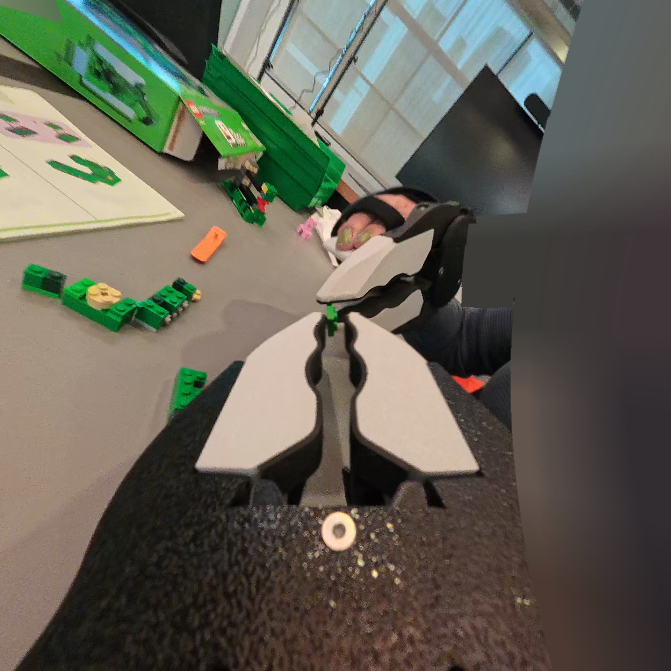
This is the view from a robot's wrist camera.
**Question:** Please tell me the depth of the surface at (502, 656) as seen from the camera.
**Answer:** 3.8 centimeters, roughly.

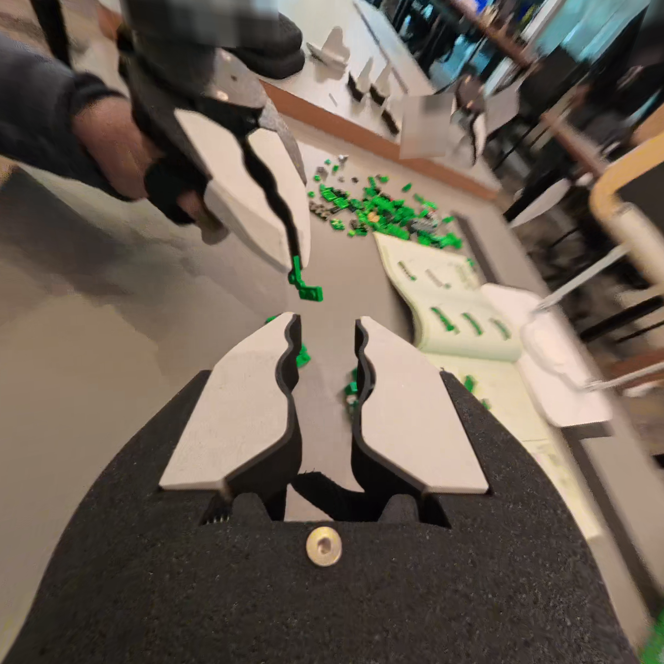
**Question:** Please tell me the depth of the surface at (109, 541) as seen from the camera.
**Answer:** 5.1 centimeters, roughly.

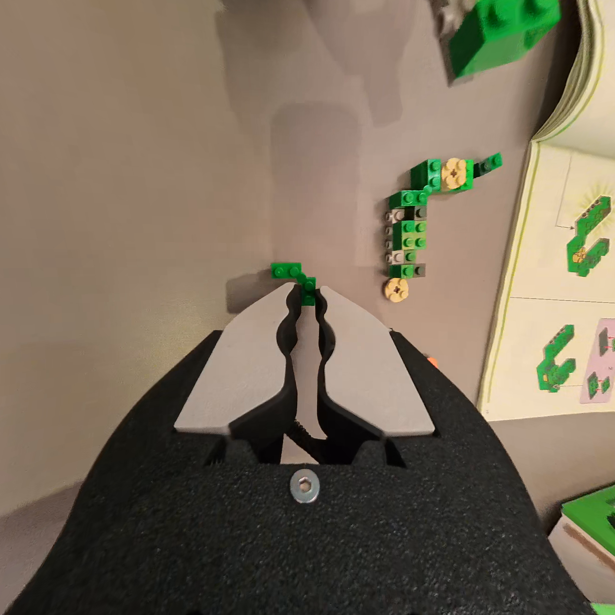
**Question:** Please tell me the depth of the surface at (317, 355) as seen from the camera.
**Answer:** 16.5 centimeters, roughly.

